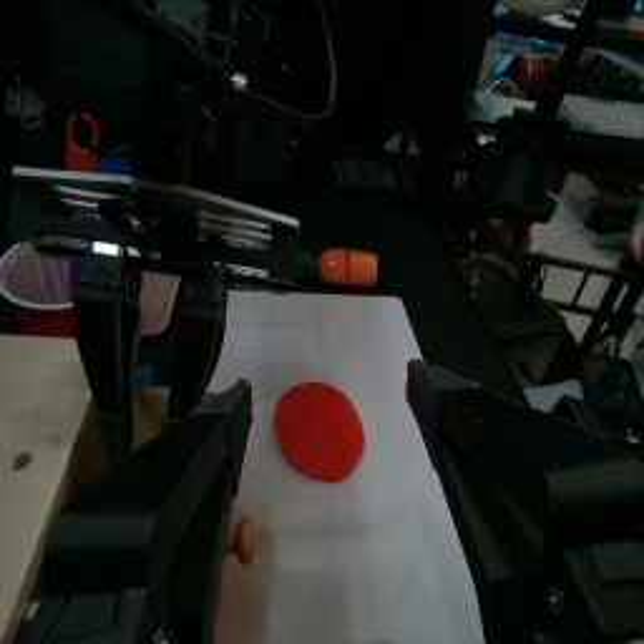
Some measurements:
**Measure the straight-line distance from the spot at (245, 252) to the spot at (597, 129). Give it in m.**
The distance is about 0.828 m.

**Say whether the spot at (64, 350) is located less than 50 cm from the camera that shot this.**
yes

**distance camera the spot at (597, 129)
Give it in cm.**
The camera is 75.1 cm from the spot at (597, 129).

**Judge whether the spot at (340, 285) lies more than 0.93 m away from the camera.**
no

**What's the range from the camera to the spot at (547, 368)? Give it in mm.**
Roughly 784 mm.

